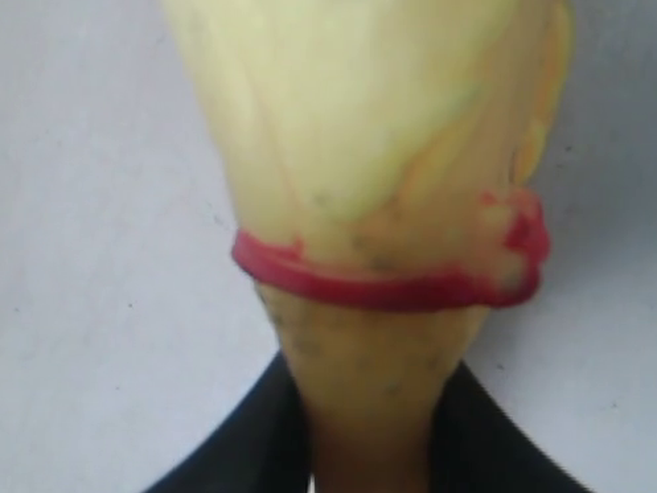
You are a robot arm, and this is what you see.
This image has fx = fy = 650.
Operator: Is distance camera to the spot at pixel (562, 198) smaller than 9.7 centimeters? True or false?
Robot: false
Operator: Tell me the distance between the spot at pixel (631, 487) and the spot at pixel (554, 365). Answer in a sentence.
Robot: As the crow flies, the spot at pixel (631, 487) to the spot at pixel (554, 365) is 2.9 centimeters.
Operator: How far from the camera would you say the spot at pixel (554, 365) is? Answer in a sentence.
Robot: The picture puts the spot at pixel (554, 365) at a depth of 13.8 centimeters.
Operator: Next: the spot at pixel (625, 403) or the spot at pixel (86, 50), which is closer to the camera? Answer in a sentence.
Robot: Comparing how far the spot at pixel (625, 403) and the spot at pixel (86, 50) are from the camera, the nearer is the spot at pixel (625, 403).
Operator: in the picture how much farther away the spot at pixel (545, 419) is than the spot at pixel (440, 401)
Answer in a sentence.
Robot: Behind the spot at pixel (440, 401), at a greater camera distance, sits the spot at pixel (545, 419), by 4.3 centimeters.
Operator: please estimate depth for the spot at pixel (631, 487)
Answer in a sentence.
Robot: The camera's distance to the spot at pixel (631, 487) comes out to 13.6 centimeters.
